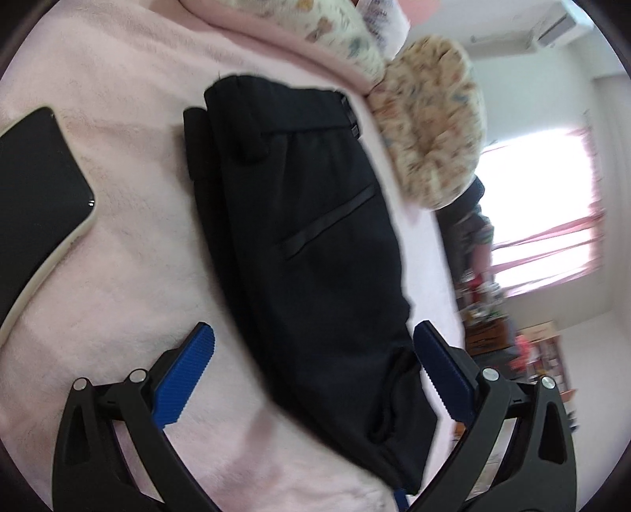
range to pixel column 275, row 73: 21.0 cm
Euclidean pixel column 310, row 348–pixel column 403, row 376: 20.3 cm
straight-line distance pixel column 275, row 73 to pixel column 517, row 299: 324.2 cm
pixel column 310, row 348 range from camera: 15.4 cm
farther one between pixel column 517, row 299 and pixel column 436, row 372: pixel column 517, row 299
